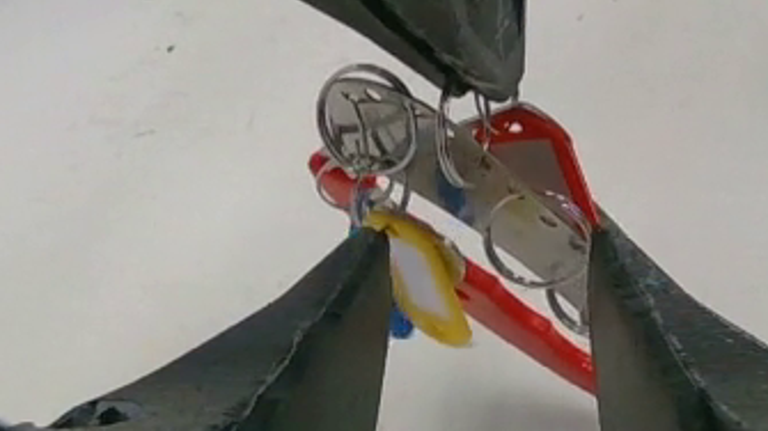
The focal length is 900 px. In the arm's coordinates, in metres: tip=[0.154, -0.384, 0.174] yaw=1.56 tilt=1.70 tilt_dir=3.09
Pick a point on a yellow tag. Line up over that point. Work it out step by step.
Yellow tag: at (427, 267)
Where the gripper would land: (492, 246)
Error right in the image ≈ -0.025 m
Error up in the image ≈ 0.027 m, ignoring height (the point only appears below the landing spot because of the viewpoint)
Image right, in the arm's axes = (cos(yaw), sin(yaw)) = (cos(1.56), sin(1.56)) = (0.011, 1.000)
Image up, in the arm's axes = (-sin(yaw), cos(yaw)) = (-1.000, 0.011)
Move = error right · image right + error up · image up = -0.025 · (0.011, 1.000) + 0.027 · (-1.000, 0.011) = (-0.027, -0.025) m
Goal = tip + move = (0.154, -0.384) + (-0.027, -0.025) = (0.127, -0.409) m
Length of the move = √((-0.027)² + (-0.025)²) = 0.037 m
Lined up to begin with (within 0.02 m)? 0.037 ≥ 0.02, so no
